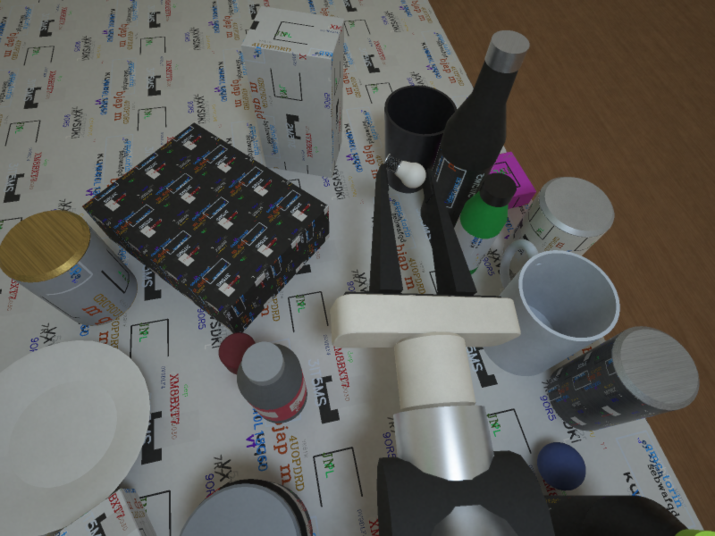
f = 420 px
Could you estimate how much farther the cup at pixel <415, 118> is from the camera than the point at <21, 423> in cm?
12.7 centimetres
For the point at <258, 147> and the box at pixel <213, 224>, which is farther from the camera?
The point at <258, 147>
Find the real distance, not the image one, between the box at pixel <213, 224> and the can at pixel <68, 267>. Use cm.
13.1 centimetres
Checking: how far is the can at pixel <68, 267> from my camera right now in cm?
35.4 centimetres
